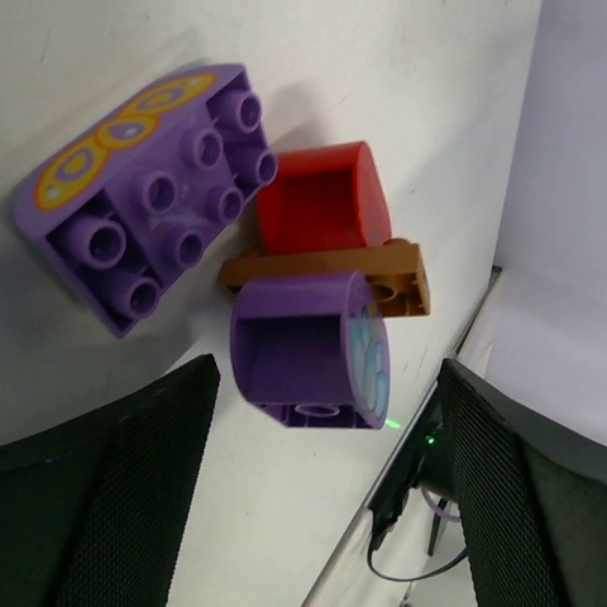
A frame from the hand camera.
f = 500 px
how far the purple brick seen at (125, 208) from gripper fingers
Around 7.5 centimeters, I'd say.
